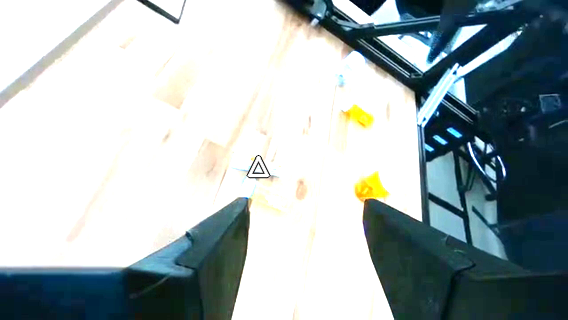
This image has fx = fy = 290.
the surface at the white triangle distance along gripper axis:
26 cm
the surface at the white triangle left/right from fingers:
5 cm to the left
